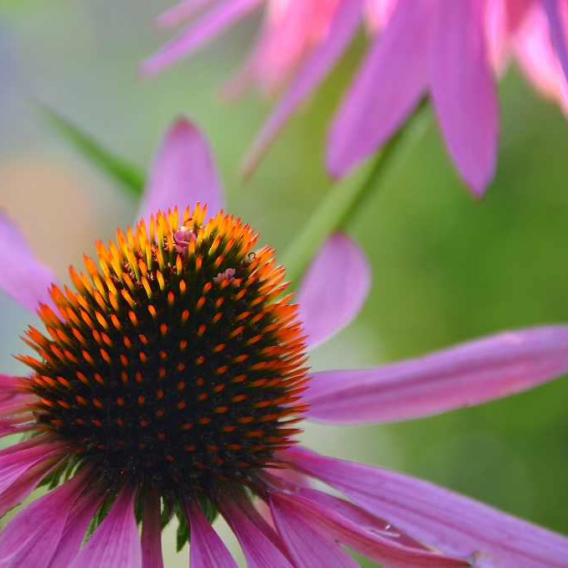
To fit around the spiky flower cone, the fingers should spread three centimetres.
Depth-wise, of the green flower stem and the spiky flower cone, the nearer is the spiky flower cone.
